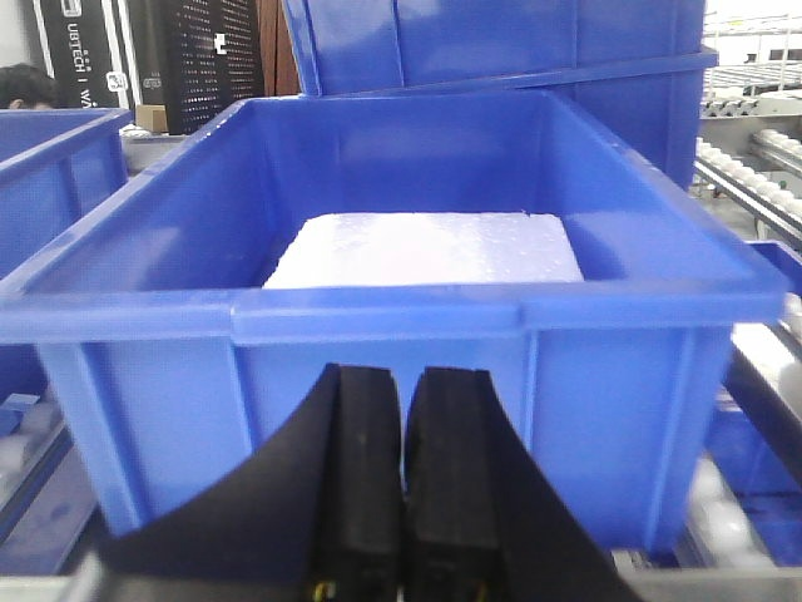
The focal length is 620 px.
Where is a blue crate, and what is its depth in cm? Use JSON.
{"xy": [179, 364], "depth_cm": 28.2}
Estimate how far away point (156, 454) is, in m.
0.31
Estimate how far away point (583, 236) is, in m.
0.50
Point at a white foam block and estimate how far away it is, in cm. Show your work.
Position in the image: (341, 250)
Edges: (286, 251), (569, 245)
Span in pixels = √((569 − 286)² + (251 − 245)²) = 283 px
Real span ≈ 23.9 cm
Distance from the camera = focal length × real span / span in pixels = 620 × 23.9 / 283 = 52.4 cm
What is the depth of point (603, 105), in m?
0.69
